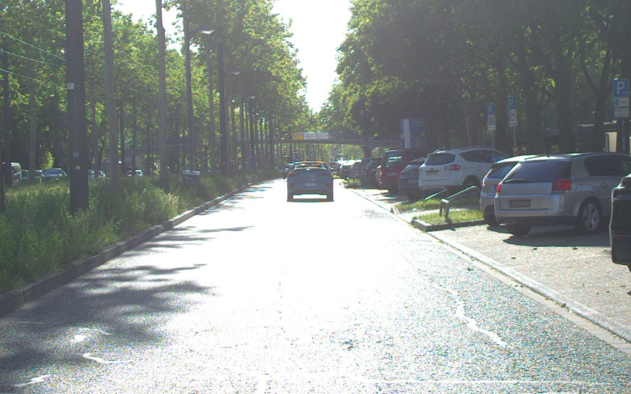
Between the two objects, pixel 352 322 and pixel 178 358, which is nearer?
pixel 178 358

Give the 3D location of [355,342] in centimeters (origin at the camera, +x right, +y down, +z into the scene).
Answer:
(33, 121, 1176)

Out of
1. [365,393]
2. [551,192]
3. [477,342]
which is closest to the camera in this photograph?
[365,393]

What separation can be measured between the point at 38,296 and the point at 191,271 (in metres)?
4.63

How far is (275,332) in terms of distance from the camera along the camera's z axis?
40.5 feet

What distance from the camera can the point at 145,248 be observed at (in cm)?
2406

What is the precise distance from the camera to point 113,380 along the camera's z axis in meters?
9.69

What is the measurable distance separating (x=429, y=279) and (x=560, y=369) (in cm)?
764

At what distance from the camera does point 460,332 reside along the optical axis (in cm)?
1239

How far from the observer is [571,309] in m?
14.2

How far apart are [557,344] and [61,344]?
162 inches

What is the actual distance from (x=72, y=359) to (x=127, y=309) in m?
3.61

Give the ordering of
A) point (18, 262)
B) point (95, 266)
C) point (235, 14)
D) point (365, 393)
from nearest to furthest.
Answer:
point (365, 393) < point (18, 262) < point (95, 266) < point (235, 14)

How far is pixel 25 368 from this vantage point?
10.2 metres

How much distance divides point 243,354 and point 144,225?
16.0 meters

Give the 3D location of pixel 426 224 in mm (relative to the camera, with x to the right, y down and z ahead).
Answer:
(2522, 614, 31902)

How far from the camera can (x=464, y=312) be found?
14.0 m

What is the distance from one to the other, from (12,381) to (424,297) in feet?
21.5

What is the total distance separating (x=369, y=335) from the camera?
40.2 ft

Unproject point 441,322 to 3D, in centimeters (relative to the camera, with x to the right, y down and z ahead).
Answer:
(120, 118, 1331)

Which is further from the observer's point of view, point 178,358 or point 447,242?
point 447,242

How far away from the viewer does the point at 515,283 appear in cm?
1720

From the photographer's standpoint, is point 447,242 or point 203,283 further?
point 447,242
